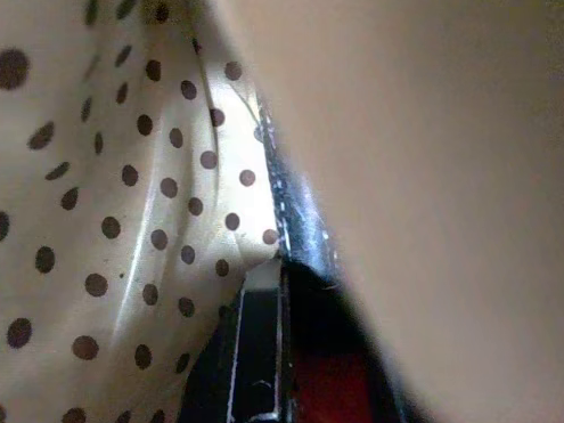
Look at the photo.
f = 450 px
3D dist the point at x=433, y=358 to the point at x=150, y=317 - 0.052 m
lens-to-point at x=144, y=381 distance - 0.082 m
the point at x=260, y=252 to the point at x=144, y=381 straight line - 0.032 m
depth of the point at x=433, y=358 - 0.059 m
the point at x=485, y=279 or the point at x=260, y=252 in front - the point at x=485, y=279
